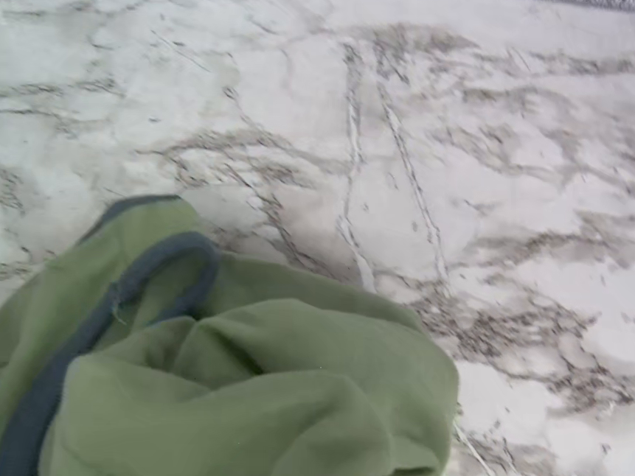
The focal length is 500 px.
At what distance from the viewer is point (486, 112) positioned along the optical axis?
380 mm

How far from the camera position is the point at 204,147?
0.35 meters

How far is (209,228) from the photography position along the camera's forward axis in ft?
1.05

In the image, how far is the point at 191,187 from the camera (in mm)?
335

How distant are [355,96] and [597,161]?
6.99 inches

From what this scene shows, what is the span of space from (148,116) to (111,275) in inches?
6.92

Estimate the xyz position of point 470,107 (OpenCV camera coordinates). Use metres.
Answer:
(0.114, -0.088, 0.381)

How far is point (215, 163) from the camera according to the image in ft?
1.13

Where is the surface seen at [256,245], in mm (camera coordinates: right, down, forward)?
(-38, 6, 314)

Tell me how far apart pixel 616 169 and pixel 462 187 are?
11.4cm

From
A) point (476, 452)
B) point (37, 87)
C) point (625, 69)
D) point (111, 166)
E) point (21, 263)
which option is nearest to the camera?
point (476, 452)

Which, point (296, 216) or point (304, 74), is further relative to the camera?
point (304, 74)

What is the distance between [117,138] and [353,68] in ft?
0.59

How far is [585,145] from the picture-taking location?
0.37 m

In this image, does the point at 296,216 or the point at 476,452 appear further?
the point at 296,216

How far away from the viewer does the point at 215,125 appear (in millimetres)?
361

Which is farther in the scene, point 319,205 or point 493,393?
point 319,205

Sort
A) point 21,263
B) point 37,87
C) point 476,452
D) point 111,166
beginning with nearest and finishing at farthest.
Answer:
point 476,452, point 21,263, point 111,166, point 37,87

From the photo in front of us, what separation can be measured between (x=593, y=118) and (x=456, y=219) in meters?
0.14

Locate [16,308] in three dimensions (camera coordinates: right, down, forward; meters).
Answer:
(-0.164, 0.037, 0.266)

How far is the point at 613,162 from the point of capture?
0.36 meters

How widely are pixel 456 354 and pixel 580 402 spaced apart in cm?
7.2

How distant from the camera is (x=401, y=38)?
41.4 cm
